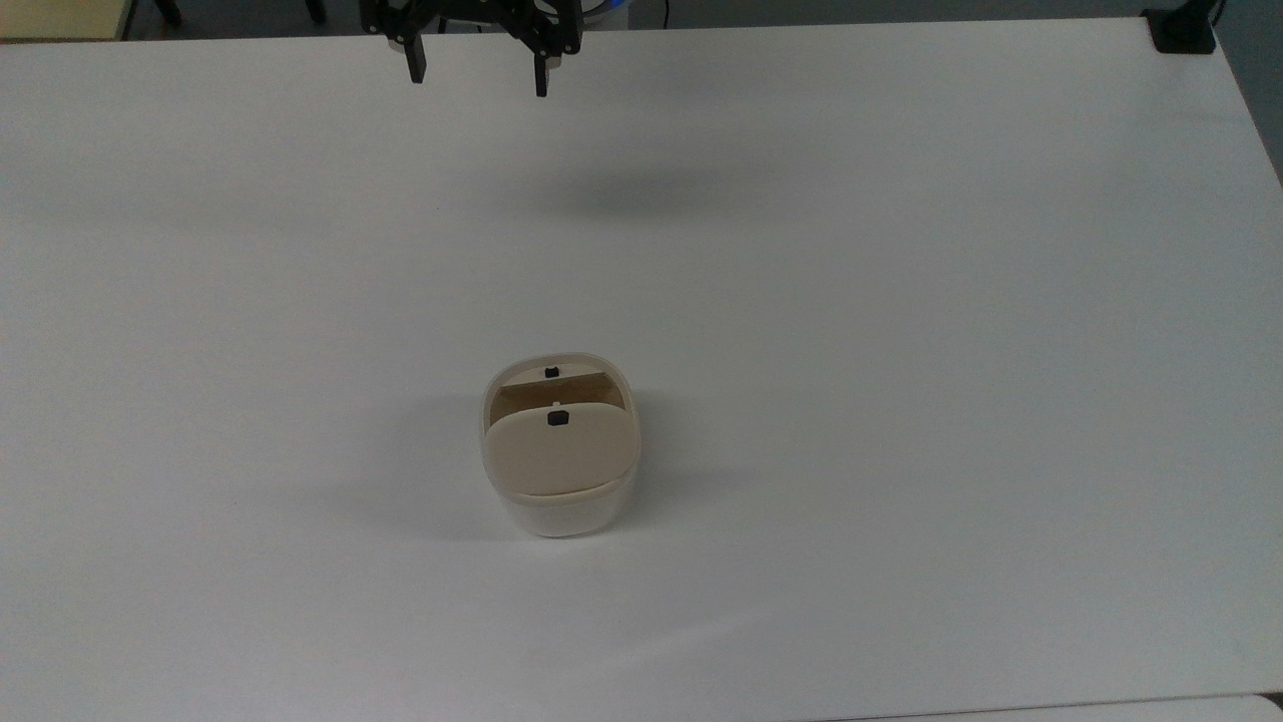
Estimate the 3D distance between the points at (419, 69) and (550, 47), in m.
0.105
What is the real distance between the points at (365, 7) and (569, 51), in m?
0.141
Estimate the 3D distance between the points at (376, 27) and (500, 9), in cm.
9.5
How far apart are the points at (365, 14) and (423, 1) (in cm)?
4.8
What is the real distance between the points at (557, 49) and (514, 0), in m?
0.049
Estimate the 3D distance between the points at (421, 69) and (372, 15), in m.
0.060
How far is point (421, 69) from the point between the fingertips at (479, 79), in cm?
4.3
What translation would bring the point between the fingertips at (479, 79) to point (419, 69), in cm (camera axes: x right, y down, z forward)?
-4.2, -0.4, -1.1
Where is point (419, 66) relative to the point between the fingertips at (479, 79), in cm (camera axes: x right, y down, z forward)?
-4.2, -0.6, -1.2
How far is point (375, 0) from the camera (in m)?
0.602
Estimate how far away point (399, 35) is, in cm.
62.5
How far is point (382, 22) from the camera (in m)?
0.620
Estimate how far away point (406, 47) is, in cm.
63.6
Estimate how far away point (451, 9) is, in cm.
60.4
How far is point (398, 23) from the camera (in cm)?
62.5
